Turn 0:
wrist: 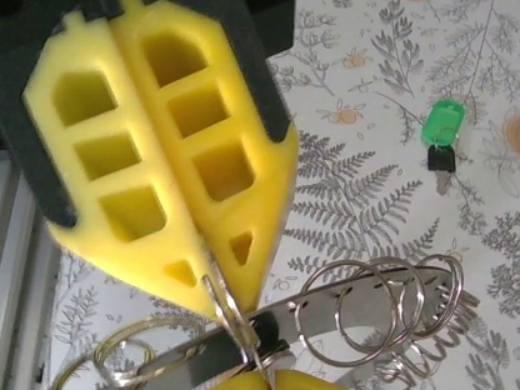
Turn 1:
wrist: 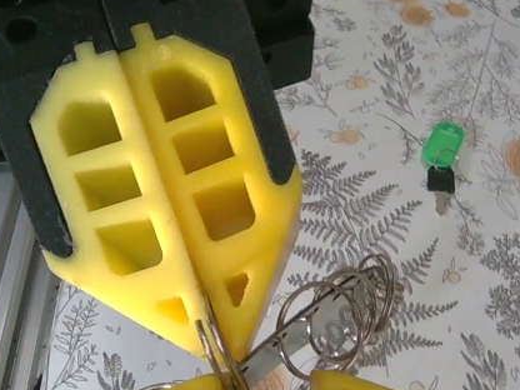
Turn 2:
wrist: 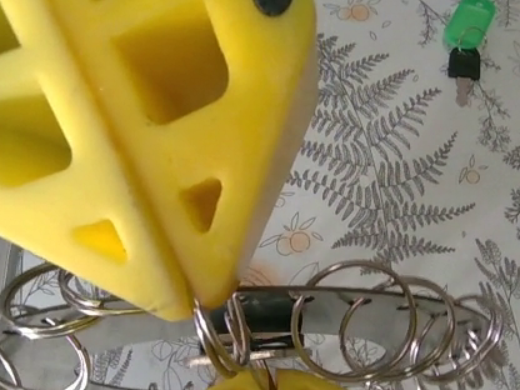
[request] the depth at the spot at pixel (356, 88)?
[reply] 285 millimeters
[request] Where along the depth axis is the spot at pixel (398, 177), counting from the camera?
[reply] 261 millimeters
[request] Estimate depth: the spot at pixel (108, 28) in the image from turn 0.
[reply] 92 millimeters
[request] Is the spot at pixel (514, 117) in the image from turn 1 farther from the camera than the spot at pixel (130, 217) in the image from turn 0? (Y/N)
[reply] Y
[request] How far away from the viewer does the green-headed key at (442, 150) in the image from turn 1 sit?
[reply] 338 millimeters
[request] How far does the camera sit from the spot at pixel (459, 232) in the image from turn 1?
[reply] 310 millimeters
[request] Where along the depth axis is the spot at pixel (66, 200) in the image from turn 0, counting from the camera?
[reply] 91 millimeters
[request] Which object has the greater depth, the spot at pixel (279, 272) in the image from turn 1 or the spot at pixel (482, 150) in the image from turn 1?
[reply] the spot at pixel (482, 150) in the image from turn 1
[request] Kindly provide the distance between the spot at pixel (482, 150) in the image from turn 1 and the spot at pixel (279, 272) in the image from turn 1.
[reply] 296 millimeters
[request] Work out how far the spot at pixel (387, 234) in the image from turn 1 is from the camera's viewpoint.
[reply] 312 millimeters
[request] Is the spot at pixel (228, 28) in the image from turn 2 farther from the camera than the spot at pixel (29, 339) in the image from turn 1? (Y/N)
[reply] N
